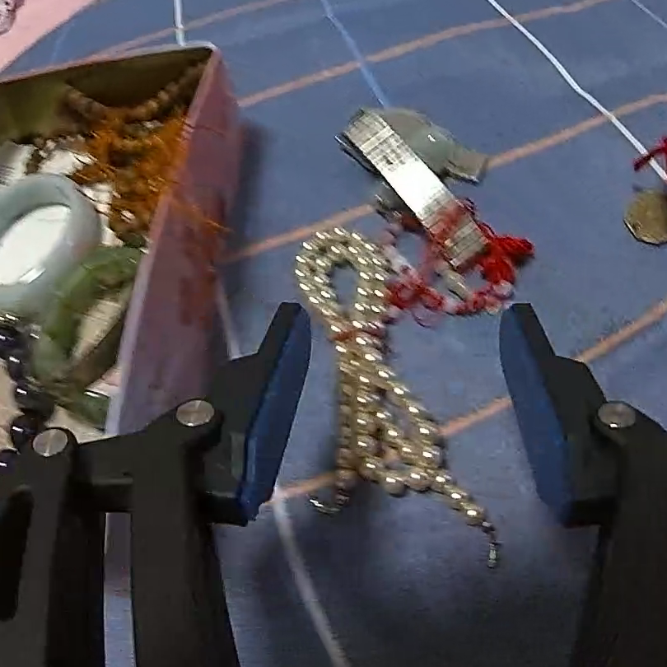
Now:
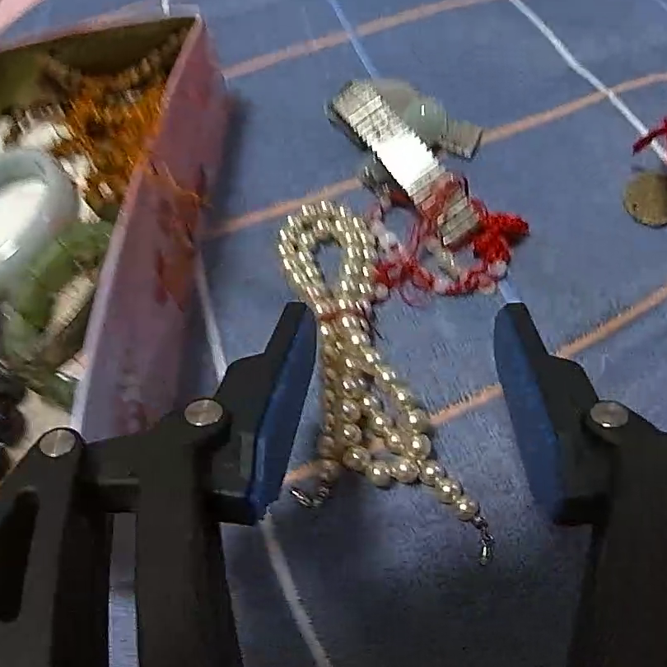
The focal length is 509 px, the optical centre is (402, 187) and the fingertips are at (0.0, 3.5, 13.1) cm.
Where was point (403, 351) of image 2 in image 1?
[414, 368]
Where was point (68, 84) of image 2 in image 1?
[89, 113]
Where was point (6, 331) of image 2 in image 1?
[35, 350]
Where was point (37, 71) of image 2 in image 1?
[57, 100]
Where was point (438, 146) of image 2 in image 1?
[446, 173]
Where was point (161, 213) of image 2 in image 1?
[185, 240]
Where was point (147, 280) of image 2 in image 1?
[172, 304]
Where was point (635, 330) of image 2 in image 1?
[636, 344]
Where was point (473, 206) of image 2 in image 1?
[479, 229]
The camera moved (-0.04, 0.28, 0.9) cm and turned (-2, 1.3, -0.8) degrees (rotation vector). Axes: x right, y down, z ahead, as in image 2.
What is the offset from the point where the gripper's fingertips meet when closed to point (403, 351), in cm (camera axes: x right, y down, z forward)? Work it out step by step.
Same point in image 1: (414, 368)
Lens distortion: small
With the camera's turn undone = (414, 368) rotated by (2, -1.3, 0.8) degrees = (400, 348)
Shift in x = 400 - 403 = -3 px, too small to triangulate
Depth ≈ 14.3 cm
Right of the camera ≈ 0.0 cm
Down from the camera ≈ 4.8 cm
Offset = (right, down, depth) - fingertips = (0.0, 4.8, 14.3) - (0.0, 3.5, 13.1) = (0.0, 1.3, 1.2) cm
Is that point where the fingertips would close? maybe
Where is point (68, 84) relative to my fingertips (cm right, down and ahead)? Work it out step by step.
Same point in image 1: (89, 113)
Lens distortion: too large to triangulate
Depth ≈ 18.2 cm
Right of the camera ≈ -14.4 cm
Down from the camera ≈ -4.4 cm
Offset = (right, down, depth) - fingertips = (-14.4, -4.4, 18.2) - (0.0, 3.5, 13.1) = (-14.4, -7.9, 5.1) cm
Is that point where the fingertips would close? no
